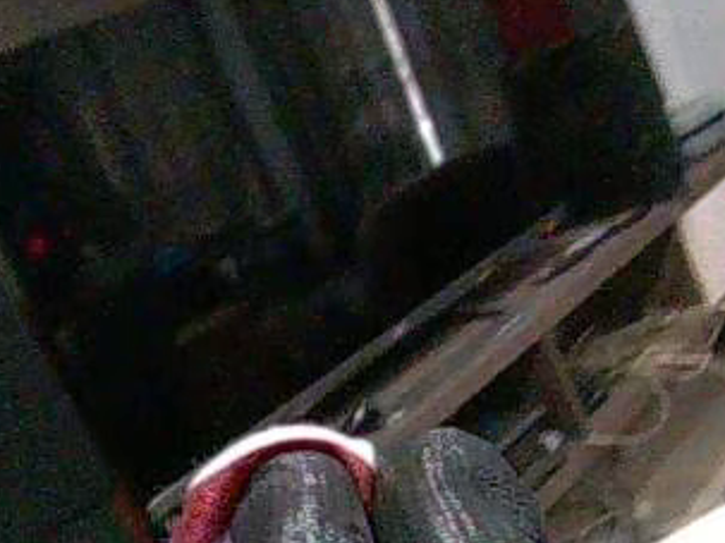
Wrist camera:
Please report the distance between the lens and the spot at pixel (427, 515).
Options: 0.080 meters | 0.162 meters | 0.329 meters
0.080 meters
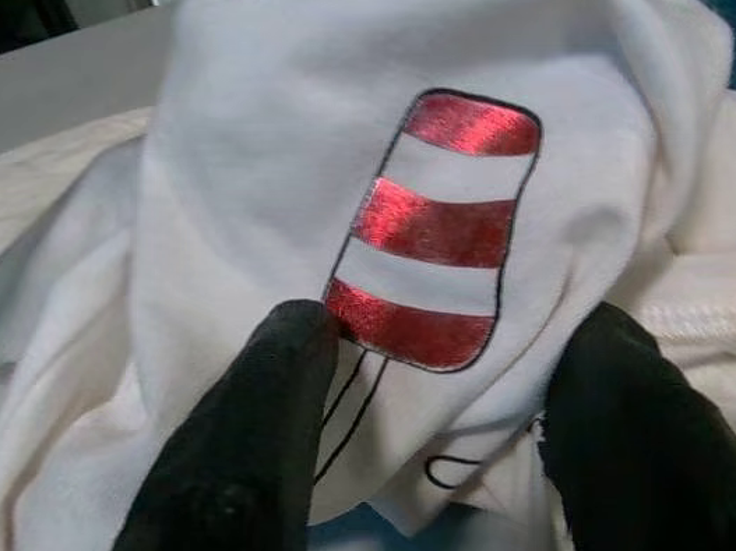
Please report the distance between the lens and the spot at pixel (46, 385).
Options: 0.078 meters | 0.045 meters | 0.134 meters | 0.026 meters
0.134 meters
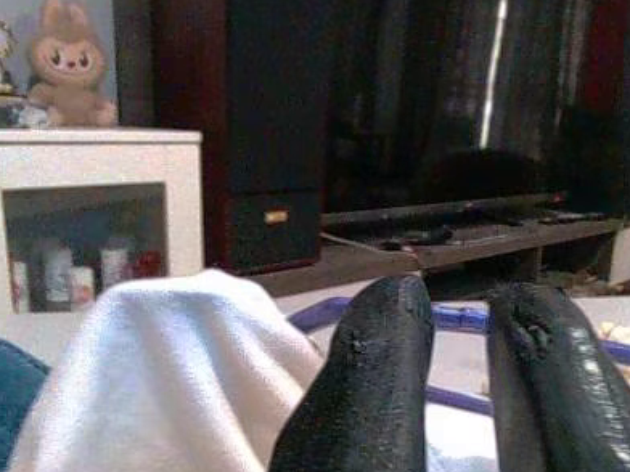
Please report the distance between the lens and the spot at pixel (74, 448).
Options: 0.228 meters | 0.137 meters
0.137 meters
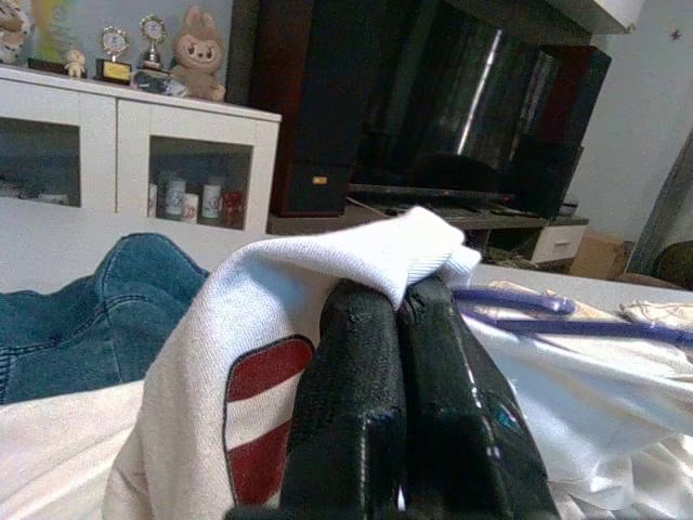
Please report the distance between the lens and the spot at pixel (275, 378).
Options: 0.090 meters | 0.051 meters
0.090 meters
